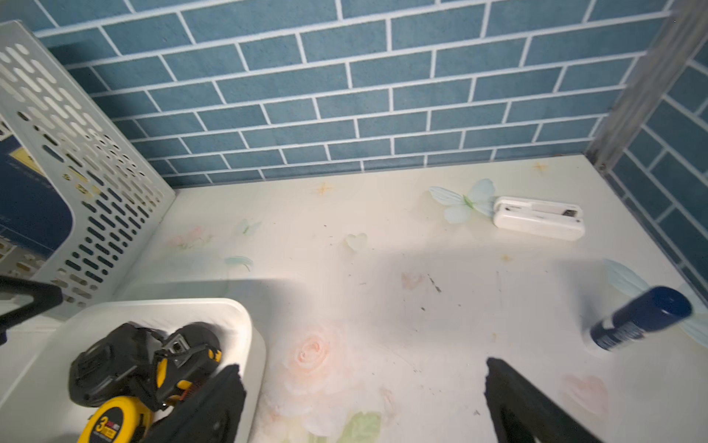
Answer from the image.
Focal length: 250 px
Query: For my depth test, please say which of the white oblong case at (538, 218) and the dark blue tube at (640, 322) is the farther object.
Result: The white oblong case.
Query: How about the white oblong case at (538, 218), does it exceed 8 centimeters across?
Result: No.
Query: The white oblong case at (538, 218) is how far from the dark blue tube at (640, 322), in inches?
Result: 6.0 inches.
